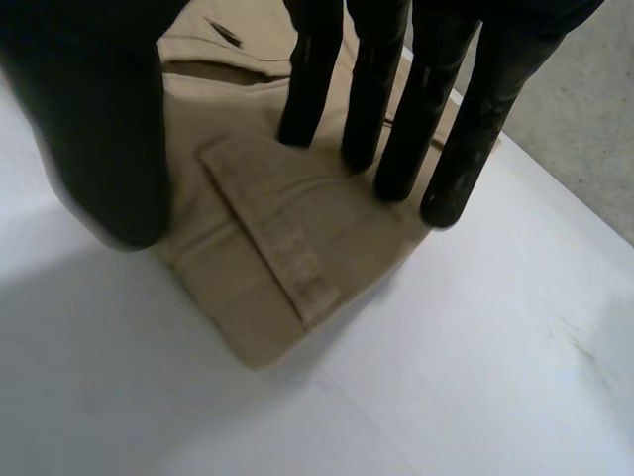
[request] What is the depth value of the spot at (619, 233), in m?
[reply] around 0.528 m
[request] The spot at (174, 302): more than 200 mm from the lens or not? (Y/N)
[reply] N
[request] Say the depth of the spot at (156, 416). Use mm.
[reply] around 92 mm
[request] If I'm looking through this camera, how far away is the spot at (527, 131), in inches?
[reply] around 21.5 in
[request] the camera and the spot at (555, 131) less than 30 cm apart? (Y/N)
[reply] N
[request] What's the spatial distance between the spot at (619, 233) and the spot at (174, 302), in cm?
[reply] around 61.8 cm
